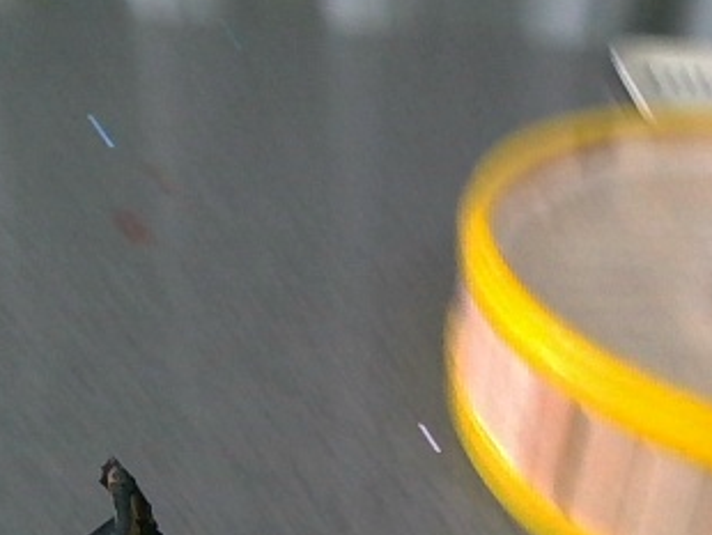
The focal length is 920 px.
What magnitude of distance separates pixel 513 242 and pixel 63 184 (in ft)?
0.792

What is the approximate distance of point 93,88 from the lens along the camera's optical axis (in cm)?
58.5

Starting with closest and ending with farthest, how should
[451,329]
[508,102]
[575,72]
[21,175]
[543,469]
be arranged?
[543,469]
[451,329]
[21,175]
[508,102]
[575,72]

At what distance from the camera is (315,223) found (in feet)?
1.390

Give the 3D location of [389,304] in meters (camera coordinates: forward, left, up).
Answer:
(0.363, -0.014, -0.015)

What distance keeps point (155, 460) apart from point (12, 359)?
79 mm

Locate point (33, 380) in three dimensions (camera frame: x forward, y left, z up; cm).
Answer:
(31.7, 10.7, -3.8)

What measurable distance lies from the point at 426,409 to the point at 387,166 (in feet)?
0.683

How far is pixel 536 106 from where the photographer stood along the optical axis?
1.911ft

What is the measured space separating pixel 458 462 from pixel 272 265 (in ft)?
0.464

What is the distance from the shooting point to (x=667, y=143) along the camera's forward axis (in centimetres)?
36.4

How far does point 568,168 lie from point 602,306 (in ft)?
0.224

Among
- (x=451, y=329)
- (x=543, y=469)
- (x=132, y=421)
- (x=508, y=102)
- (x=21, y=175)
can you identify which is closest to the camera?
(x=543, y=469)

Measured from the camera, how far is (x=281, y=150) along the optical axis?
0.501 metres

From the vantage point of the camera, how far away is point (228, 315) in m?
0.353

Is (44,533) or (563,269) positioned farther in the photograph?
(563,269)

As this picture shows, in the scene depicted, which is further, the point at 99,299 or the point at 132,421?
the point at 99,299

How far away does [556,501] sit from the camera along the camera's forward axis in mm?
238

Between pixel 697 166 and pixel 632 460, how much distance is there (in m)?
0.192

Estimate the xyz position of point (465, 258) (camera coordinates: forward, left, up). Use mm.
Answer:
(273, -33, 3)

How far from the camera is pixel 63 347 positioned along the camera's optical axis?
0.333 meters

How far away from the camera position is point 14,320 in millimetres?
350

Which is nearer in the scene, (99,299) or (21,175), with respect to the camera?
(99,299)
